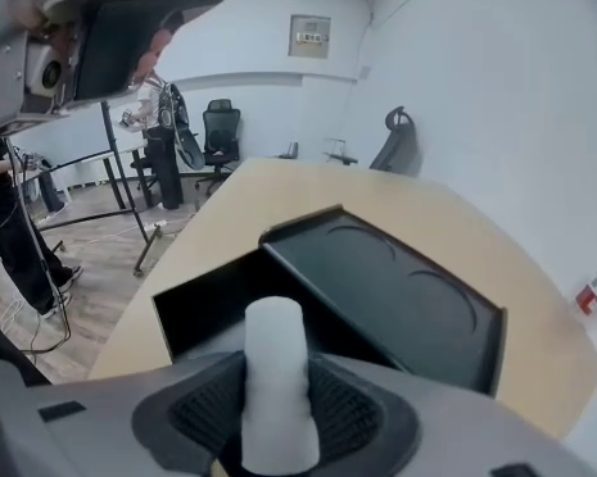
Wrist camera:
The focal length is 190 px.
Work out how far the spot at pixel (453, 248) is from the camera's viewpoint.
39.0 cm

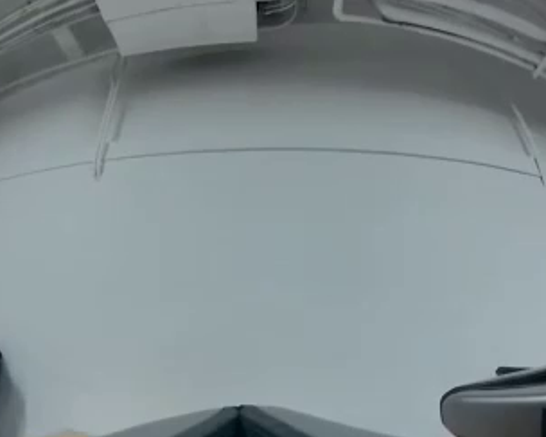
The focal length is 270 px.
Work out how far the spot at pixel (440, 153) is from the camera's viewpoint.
144.3 cm

